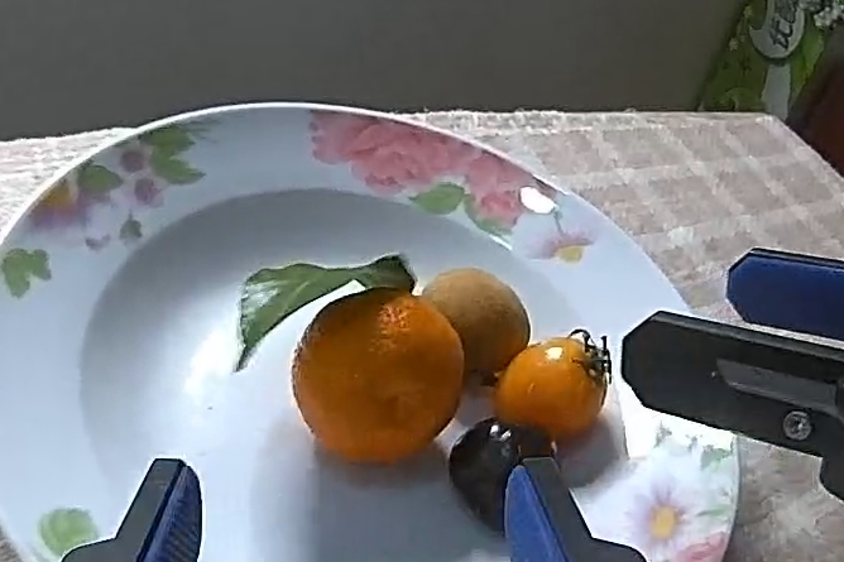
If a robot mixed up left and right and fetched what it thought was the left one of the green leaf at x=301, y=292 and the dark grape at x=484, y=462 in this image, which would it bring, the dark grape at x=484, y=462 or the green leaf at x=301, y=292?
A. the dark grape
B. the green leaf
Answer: A
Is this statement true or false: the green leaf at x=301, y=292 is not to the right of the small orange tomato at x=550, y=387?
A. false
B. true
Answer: B
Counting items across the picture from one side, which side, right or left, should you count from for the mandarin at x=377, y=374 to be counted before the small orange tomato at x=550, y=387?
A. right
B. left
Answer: B
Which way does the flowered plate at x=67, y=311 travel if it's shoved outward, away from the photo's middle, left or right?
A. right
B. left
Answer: B
